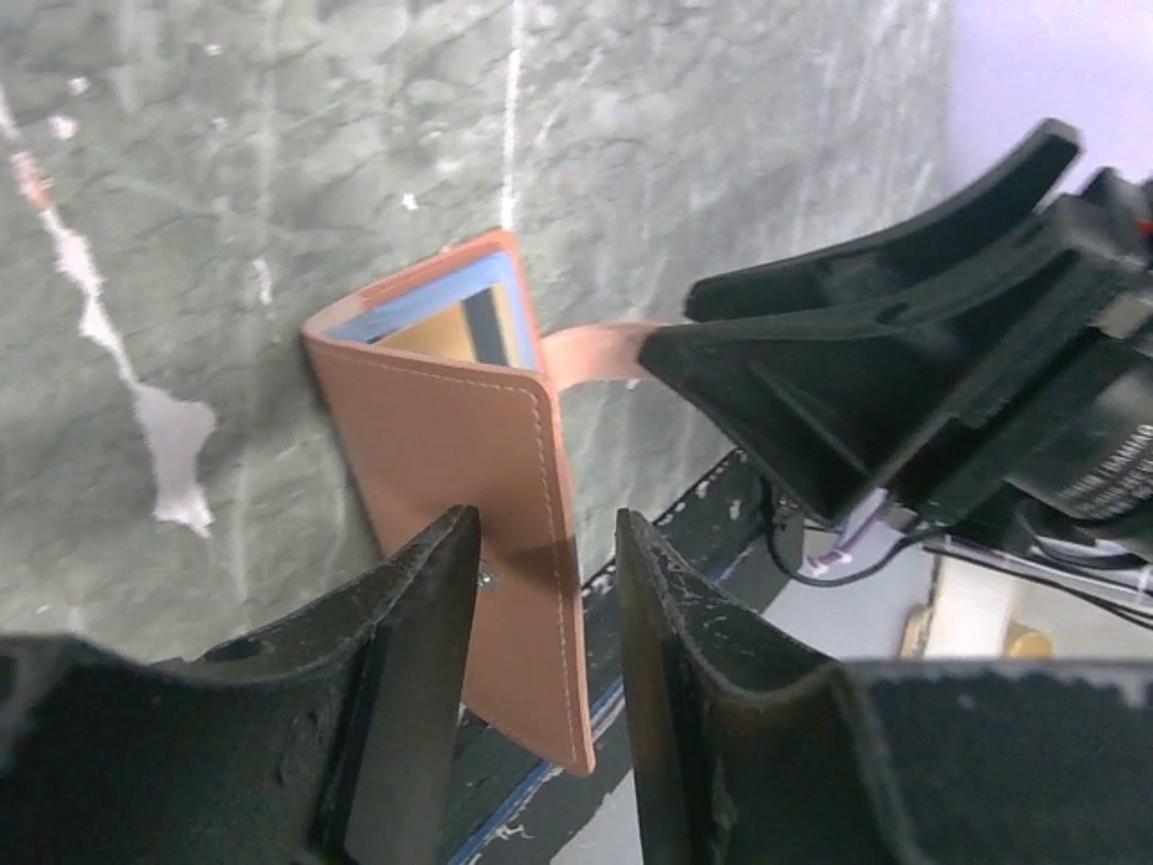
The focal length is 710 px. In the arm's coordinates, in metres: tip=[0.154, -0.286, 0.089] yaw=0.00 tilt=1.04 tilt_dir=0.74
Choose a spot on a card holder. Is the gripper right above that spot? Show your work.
Card holder: at (442, 433)
Spot straight below the gripper: (366, 462)
Error right in the picture ≈ -0.013 m (as if seen from straight overhead; perspective puts the point's pixel right of the landing spot)
Error up in the picture ≈ 0.019 m
Picture right, in the arm's axes = (cos(yaw), sin(yaw)) = (cos(0.00), sin(0.00)) = (1.000, 0.000)
Picture up, in the arm's axes = (-sin(yaw), cos(yaw)) = (0.000, 1.000)
Move = error right · picture right + error up · picture up = -0.013 · (1.000, 0.000) + 0.019 · (0.000, 1.000) = (-0.013, 0.019) m
New position = tip + move = (0.154, -0.286) + (-0.013, 0.019) = (0.141, -0.267) m
Distance to move = √((-0.013)² + 0.019²) = 0.023 m
Lined up (within 0.02 m)? 0.023 ≥ 0.02, so no
